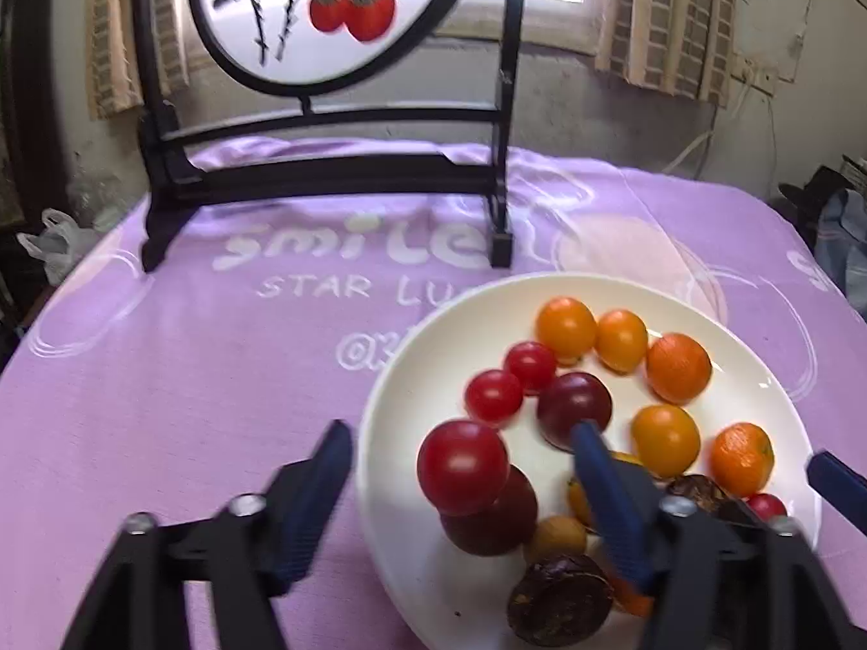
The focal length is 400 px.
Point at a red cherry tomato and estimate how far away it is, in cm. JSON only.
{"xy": [461, 460], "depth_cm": 12.2}
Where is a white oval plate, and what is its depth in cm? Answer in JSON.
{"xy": [451, 594], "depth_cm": 13.6}
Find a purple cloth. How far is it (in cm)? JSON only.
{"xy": [164, 393], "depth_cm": 20.1}
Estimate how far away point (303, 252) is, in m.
0.307
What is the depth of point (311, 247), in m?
0.313
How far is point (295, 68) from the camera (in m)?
0.262
